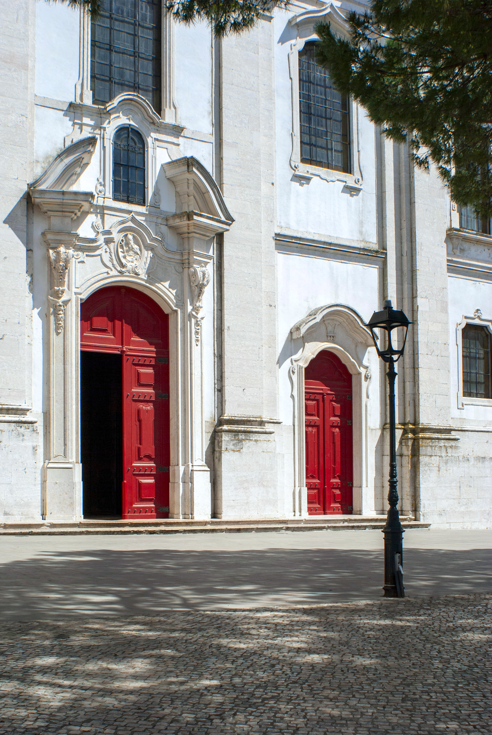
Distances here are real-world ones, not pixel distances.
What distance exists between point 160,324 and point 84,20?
18.3 ft

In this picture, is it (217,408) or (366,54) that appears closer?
(366,54)

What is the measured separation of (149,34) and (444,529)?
11.7 metres

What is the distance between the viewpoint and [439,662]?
5.21 meters

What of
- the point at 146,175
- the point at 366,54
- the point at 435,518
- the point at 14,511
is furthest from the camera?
the point at 435,518

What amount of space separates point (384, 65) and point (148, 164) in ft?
21.7

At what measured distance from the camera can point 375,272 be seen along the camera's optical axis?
18.2m

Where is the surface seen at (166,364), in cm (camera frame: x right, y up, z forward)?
(-150, 5, 1535)

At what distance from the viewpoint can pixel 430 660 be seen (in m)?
5.29

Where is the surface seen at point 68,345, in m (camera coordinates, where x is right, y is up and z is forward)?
(-2.99, 0.38, 13.63)

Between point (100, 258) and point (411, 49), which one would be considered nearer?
point (411, 49)

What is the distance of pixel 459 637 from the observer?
5.99 metres

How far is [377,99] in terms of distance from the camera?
927cm

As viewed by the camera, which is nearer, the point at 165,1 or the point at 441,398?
the point at 165,1

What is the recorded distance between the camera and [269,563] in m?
9.72

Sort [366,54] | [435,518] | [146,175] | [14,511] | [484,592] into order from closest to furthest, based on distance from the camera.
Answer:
1. [484,592]
2. [366,54]
3. [14,511]
4. [146,175]
5. [435,518]

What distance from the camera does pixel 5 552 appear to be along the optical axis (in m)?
9.70

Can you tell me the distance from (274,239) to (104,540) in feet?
24.2

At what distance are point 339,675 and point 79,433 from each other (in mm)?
9533

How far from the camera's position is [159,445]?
15.1 metres

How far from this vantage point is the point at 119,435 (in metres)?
16.8

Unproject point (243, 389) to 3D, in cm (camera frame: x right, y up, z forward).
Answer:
(-5, -43, 1556)

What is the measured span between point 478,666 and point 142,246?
11022 millimetres
